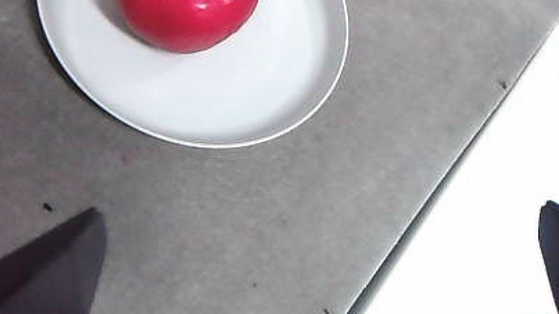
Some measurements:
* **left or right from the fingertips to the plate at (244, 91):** left
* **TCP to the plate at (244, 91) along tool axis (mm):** 247
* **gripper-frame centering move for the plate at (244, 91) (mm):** left 49 and down 74
